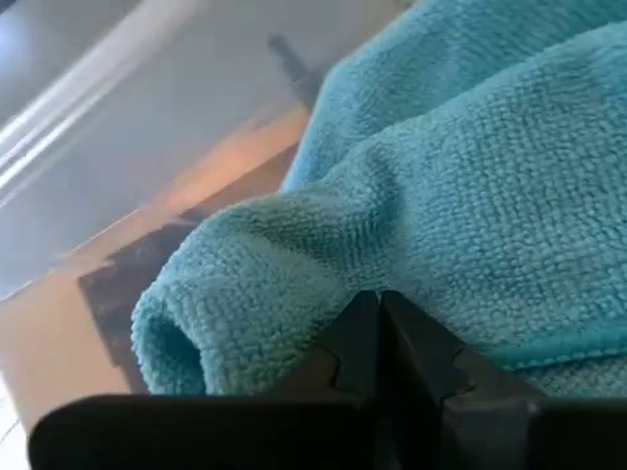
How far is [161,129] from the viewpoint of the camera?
0.279 meters

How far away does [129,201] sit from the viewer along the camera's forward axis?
28.3 centimetres

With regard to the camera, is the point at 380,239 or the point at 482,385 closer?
the point at 482,385

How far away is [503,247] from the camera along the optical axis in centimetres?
9.5

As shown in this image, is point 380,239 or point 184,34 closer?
point 380,239

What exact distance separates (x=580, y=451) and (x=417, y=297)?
2.80 inches

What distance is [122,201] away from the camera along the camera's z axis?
28.5 centimetres

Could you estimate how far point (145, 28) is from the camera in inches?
11.19

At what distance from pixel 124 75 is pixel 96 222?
0.100 m

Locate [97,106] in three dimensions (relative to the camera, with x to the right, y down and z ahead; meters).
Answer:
(-0.145, -0.087, 0.296)

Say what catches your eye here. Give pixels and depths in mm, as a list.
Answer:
- teal towel (536, 183): 94 mm

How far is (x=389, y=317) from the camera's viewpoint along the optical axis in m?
0.087

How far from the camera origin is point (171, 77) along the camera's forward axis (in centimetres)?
27.8

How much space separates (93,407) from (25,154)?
344 millimetres

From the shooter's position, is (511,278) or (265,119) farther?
(265,119)

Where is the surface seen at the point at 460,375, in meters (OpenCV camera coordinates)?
(0.022, 0.021, 0.062)

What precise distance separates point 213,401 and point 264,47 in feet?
0.839

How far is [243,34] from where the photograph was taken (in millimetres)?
262
